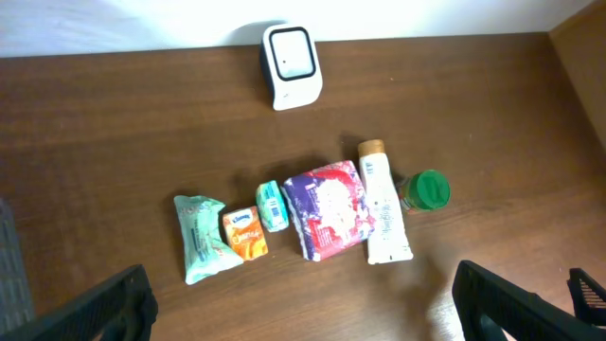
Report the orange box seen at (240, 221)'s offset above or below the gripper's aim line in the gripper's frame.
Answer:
0.204 meters down.
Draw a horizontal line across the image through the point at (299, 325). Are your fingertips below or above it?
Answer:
Above.
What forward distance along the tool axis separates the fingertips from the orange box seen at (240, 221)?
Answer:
About 0.319 meters.
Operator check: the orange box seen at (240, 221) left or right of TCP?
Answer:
Left.
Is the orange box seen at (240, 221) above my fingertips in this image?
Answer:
Yes.
